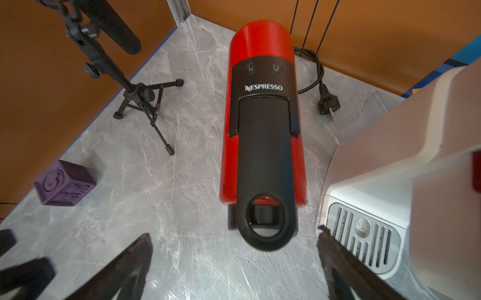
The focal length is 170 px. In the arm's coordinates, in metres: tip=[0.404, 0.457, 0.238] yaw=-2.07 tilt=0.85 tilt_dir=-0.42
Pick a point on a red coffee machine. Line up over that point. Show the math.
Red coffee machine: pixel (263, 173)
Spot straight below the gripper: (238, 238)
Gap right in the image ≈ 0.019 m
Gap up in the image ≈ 0.041 m
Image right, in the arm's axes = (cos(yaw), sin(yaw)) = (cos(-2.07), sin(-2.07)) = (-0.479, -0.878)
Image up, in the arm's axes = (-sin(yaw), cos(yaw)) = (0.878, -0.479)
Move = gap right × image right + gap up × image up = 0.019 × (-0.479, -0.878) + 0.041 × (0.878, -0.479) = (0.027, -0.036) m
New position = tip + move = (0.404, 0.457) + (0.027, -0.036) = (0.431, 0.421) m
Length of the move = √(0.027² + (-0.036)²) = 0.045 m
Lined up to begin with (within 0.02 m)? 0.045 ≥ 0.02, so no
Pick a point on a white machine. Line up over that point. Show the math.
White machine: pixel (398, 182)
Spot straight below the gripper: (238, 238)
Gap right in the image ≈ 0.162 m
Gap up in the image ≈ 0.045 m
Image right, in the arm's axes = (cos(yaw), sin(yaw)) = (cos(-2.07), sin(-2.07)) = (-0.479, -0.878)
Image up, in the arm's axes = (-sin(yaw), cos(yaw)) = (0.878, -0.479)
Move = gap right × image right + gap up × image up = 0.162 × (-0.479, -0.878) + 0.045 × (0.878, -0.479) = (-0.038, -0.164) m
New position = tip + move = (0.404, 0.457) + (-0.038, -0.164) = (0.366, 0.293) m
Length of the move = √((-0.038)² + (-0.164)²) = 0.168 m
Lined up to begin with (within 0.02 m)? 0.168 ≥ 0.02, so no
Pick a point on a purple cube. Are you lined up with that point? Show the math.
Purple cube: pixel (66, 182)
Spot straight below the gripper: (238, 238)
Gap right in the image ≈ -0.320 m
Gap up in the image ≈ 0.066 m
Image right, in the arm's axes = (cos(yaw), sin(yaw)) = (cos(-2.07), sin(-2.07)) = (-0.479, -0.878)
Image up, in the arm's axes = (-sin(yaw), cos(yaw)) = (0.878, -0.479)
Move = gap right × image right + gap up × image up = -0.320 × (-0.479, -0.878) + 0.066 × (0.878, -0.479) = (0.211, 0.249) m
New position = tip + move = (0.404, 0.457) + (0.211, 0.249) = (0.615, 0.706) m
Length of the move = √(0.211² + 0.249²) = 0.326 m
Lined up (within 0.02 m)? 0.326 ≥ 0.02, so no
